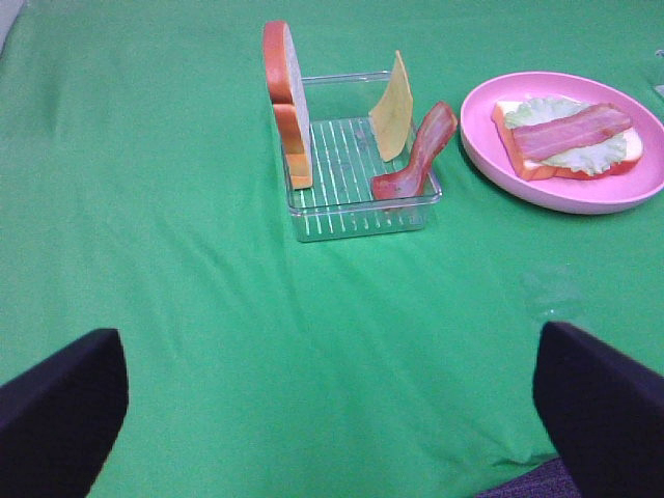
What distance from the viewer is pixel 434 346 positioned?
0.400 meters

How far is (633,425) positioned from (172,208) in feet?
1.486

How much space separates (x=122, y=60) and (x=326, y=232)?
38.1 centimetres

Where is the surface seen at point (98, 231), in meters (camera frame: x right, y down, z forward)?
(-0.211, 0.005, 0.470)

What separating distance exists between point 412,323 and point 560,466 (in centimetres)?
13.8

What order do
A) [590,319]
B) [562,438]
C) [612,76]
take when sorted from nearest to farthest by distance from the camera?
[562,438] < [590,319] < [612,76]

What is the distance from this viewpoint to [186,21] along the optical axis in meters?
0.715

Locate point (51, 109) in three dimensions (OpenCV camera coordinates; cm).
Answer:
(-31.4, -13.2, 58.3)

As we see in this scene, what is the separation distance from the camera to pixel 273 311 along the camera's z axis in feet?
1.370

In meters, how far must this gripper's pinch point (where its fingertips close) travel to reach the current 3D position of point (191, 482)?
0.268

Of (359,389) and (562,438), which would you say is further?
(359,389)

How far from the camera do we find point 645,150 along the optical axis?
20.85 inches

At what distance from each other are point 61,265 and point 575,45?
2.189 ft

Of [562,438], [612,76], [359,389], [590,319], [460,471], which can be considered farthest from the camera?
[612,76]

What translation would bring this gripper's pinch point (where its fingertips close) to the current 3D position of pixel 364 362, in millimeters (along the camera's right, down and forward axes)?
(27, 72, 269)

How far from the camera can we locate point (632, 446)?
0.287ft

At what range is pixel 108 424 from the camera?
11.1 cm

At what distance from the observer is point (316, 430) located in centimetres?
35.7

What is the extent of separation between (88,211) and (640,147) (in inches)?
21.33

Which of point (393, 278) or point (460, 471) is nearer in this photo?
point (460, 471)

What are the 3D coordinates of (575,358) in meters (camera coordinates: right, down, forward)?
(0.049, 0.027, 0.104)

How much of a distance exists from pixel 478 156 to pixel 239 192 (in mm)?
237

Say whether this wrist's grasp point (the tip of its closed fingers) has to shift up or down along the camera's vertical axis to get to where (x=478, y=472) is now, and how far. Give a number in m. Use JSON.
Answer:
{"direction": "down", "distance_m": 0.131}

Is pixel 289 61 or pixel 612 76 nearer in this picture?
pixel 289 61

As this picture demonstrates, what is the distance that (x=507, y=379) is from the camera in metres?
0.384

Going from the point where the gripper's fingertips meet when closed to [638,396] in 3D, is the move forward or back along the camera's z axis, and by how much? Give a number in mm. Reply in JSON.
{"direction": "back", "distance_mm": 35}

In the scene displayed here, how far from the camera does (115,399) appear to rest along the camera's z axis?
0.114 metres
